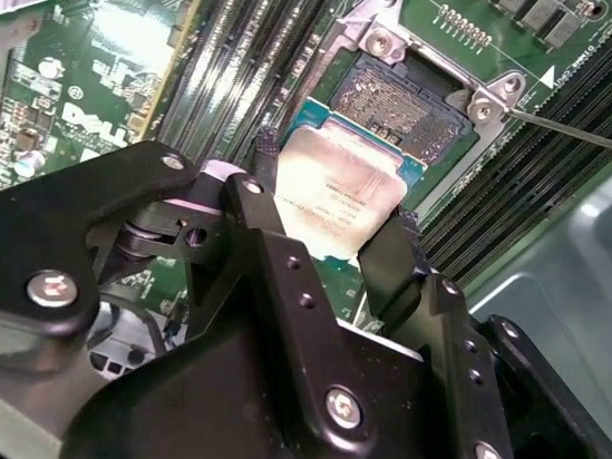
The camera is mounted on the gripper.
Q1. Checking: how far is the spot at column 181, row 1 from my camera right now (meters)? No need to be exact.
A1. ~0.15 meters

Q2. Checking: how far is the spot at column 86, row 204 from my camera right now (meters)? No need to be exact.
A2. ~0.08 meters

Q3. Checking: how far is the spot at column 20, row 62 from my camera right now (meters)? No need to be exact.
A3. ~0.16 meters

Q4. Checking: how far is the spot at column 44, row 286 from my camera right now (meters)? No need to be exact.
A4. ~0.06 meters

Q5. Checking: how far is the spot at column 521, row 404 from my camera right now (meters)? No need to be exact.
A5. ~0.10 meters

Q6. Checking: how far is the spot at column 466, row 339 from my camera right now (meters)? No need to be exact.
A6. ~0.10 meters

